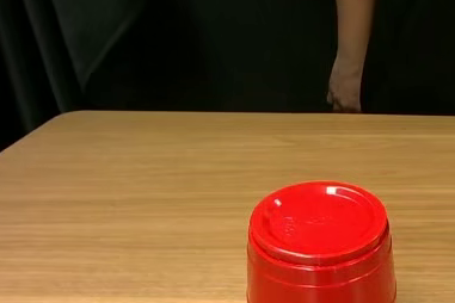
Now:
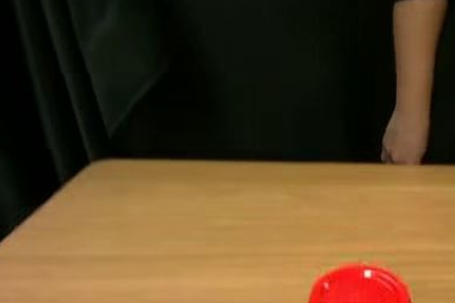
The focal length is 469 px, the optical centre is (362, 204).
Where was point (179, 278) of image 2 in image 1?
[149, 222]
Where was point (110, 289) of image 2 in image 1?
[67, 232]
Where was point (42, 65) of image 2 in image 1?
[4, 4]
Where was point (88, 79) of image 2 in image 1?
[58, 22]
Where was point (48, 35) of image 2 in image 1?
out of view
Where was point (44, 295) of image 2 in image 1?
out of view
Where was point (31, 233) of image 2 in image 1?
out of view
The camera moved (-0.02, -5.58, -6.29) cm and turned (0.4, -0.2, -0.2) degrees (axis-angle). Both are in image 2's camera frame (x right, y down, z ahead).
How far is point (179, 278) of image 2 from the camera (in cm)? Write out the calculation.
In image 1: (149, 222)
Lens distortion: small
Corrected for the turn = (149, 222) rotated by (-0.4, 0.2, 0.2) degrees = (151, 225)
Shift in y = 225 - 278 = -53 px
Pixels from centre = 225 - 204 = 21 px
Depth = (focal length * move down - pixels from centre * move ahead) / shift = (469 * (-5.58) - 21 * (-6.29)) / (-53) = (-2617.02 - (-132.09)) / (-53) = -2484.93 / (-53) = 46.9 cm
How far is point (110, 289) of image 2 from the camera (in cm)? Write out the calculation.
In image 1: (67, 232)
Lens distortion: small
Corrected for the turn = (67, 232) rotated by (-0.4, 0.2, 0.2) degrees = (69, 234)
Shift in y = 234 - 289 = -55 px
Pixels from centre = 234 - 204 = 30 px
Depth = (focal length * move down - pixels from centre * move ahead) / shift = (469 * (-5.58) - 30 * (-6.29)) / (-55) = (-2617.02 - (-188.7)) / (-55) = -2428.32 / (-55) = 44.2 cm
